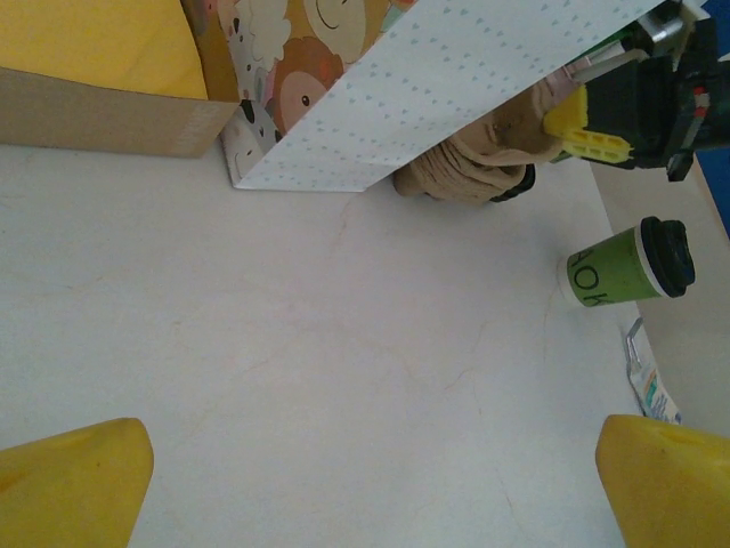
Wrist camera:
Question: the depth at the coffee cup @ [616, 271]? (Unit: meters) Just the number.
Answer: 0.477

Question: How far away does the point at [79, 383] sit from the point where this was shot? (Unit: meters) Just the number.
Answer: 0.200

Question: From this vantage point, how far off is the point at [257, 29]? (Unit: meters) Just the number.
Answer: 0.234

Question: Check which of the point at [335, 420] and the point at [151, 112] is farther from the camera.
Answer: point at [335, 420]

Question: Less than 0.7 metres from the camera: is that where the point at [568, 523] is? True or false?
Answer: True

Question: What's the camera's distance to the point at [346, 49]? (Unit: meters) Just the number.
Answer: 0.200

Question: how far is it the coffee cup @ [616, 271] to the point at [568, 523]
(Unit: meters) Just the number.
Answer: 0.255

Question: How far is the point at [244, 311] from me, looking through this camera? (Unit: meters) Just the number.
Answer: 0.263

